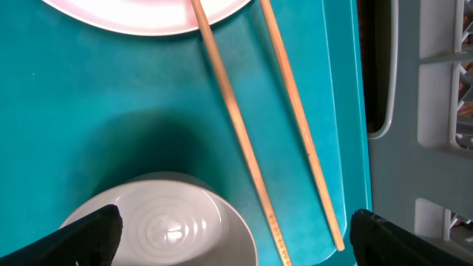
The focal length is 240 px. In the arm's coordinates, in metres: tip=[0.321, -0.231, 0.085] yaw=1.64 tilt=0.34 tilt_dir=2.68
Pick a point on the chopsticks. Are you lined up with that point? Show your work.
Chopsticks: at (244, 140)
Spot straight below the gripper: (215, 159)
Offset right in the image ≈ 0.017 m
Offset up in the image ≈ 0.018 m
Image right, in the arm's axes = (cos(yaw), sin(yaw)) = (cos(1.64), sin(1.64)) = (-0.069, 0.998)
Image up, in the arm's axes = (-sin(yaw), cos(yaw)) = (-0.998, -0.069)
Move = offset right * image right + offset up * image up = 0.017 * (-0.069, 0.998) + 0.018 * (-0.998, -0.069) = (-0.019, 0.016) m
Goal = tip + move = (0.321, -0.231) + (-0.019, 0.016) = (0.302, -0.215) m
Distance to move = sqrt((-0.019)^2 + 0.016^2) = 0.025 m
Lined up (within 0.02 m)? 0.025 >= 0.02, so no
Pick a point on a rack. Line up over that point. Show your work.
Rack: at (436, 88)
Spot straight below the gripper: (215, 159)
Offset right in the image ≈ 0.122 m
Offset up in the image ≈ 0.054 m
Image right, in the arm's axes = (cos(yaw), sin(yaw)) = (cos(1.64), sin(1.64)) = (-0.069, 0.998)
Image up, in the arm's axes = (-sin(yaw), cos(yaw)) = (-0.998, -0.069)
Move = offset right * image right + offset up * image up = 0.122 * (-0.069, 0.998) + 0.054 * (-0.998, -0.069) = (-0.062, 0.118) m
Goal = tip + move = (0.321, -0.231) + (-0.062, 0.118) = (0.259, -0.113) m
Distance to move = sqrt((-0.062)^2 + 0.118^2) = 0.133 m
Already lined up (within 0.02 m)? 0.133 >= 0.02, so no
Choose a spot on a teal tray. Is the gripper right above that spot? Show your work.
Teal tray: at (89, 88)
Spot straight below the gripper: (215, 159)
Offset right in the image ≈ -0.084 m
Offset up in the image ≈ 0.051 m
Image right, in the arm's axes = (cos(yaw), sin(yaw)) = (cos(1.64), sin(1.64)) = (-0.069, 0.998)
Image up, in the arm's axes = (-sin(yaw), cos(yaw)) = (-0.998, -0.069)
Move = offset right * image right + offset up * image up = -0.084 * (-0.069, 0.998) + 0.051 * (-0.998, -0.069) = (-0.045, -0.087) m
Goal = tip + move = (0.321, -0.231) + (-0.045, -0.087) = (0.276, -0.318) m
Distance to move = sqrt((-0.045)^2 + (-0.087)^2) = 0.098 m
Lined up (within 0.02 m)? 0.098 >= 0.02, so no
